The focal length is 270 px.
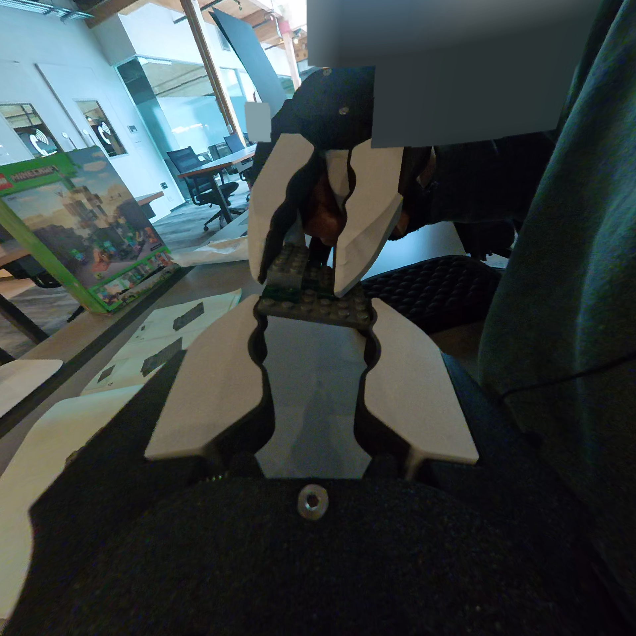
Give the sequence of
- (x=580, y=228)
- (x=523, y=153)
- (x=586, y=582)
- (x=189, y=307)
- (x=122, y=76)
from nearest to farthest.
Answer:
(x=586, y=582), (x=580, y=228), (x=523, y=153), (x=189, y=307), (x=122, y=76)

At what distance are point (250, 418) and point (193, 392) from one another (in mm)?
19

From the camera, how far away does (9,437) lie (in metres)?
0.32

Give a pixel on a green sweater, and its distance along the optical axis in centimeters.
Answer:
[567,275], 14.4 centimeters

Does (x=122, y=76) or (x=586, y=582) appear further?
(x=122, y=76)

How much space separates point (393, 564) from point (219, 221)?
14.104 feet

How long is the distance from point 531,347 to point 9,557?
0.40 metres

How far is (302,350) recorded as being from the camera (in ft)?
1.04

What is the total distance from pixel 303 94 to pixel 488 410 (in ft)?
0.63

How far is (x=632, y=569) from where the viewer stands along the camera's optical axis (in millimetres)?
95

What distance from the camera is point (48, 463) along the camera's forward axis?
25.7cm

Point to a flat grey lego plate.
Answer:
(315,309)

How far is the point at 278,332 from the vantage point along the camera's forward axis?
1.179ft

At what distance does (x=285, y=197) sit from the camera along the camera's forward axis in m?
0.14

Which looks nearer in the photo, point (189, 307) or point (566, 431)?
point (566, 431)

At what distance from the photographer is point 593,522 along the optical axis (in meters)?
0.11

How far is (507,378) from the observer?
171 millimetres

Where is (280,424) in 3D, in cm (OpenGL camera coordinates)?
(-3.5, -9.8, -24.7)

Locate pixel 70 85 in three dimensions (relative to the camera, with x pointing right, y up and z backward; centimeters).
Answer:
(-387.6, 362.8, -417.2)
